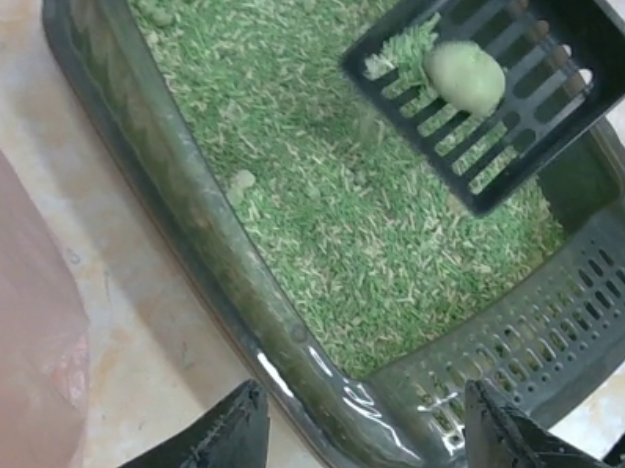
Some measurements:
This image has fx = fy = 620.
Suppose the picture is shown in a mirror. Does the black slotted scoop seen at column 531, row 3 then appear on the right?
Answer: no
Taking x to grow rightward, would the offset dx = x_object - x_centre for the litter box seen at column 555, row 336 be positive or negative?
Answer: positive
